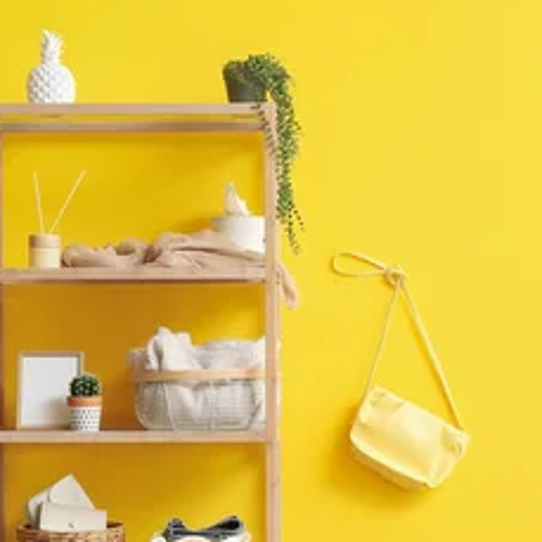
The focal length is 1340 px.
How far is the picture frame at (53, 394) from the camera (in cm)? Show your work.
Opposite edges: (49, 352), (49, 429)
Physical size ~ 18.7 cm
Size in the image = 429 - 352 = 77 px
Distance = focal length * physical size / size in the image = 1340 * 18.7 / 77 = 325.4 cm
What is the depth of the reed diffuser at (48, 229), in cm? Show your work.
Opposite edges: (37, 175), (30, 267)
Physical size ~ 22.0 cm
Size in the image = sqrt((37 - 30)**2 + (267 - 175)**2) = 92 px
Distance = focal length * physical size / size in the image = 1340 * 22.0 / 92 = 320.4 cm
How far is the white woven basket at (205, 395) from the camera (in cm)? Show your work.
Opposite edges: (129, 367), (264, 367)
Physical size ~ 31.4 cm
Size in the image = 264 - 129 = 135 px
Distance = focal length * physical size / size in the image = 1340 * 31.4 / 135 = 311.7 cm
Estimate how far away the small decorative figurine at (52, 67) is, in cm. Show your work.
Opposite edges: (51, 31), (51, 104)
Physical size ~ 17.4 cm
Size in the image = 104 - 31 = 73 px
Distance = focal length * physical size / size in the image = 1340 * 17.4 / 73 = 319.4 cm
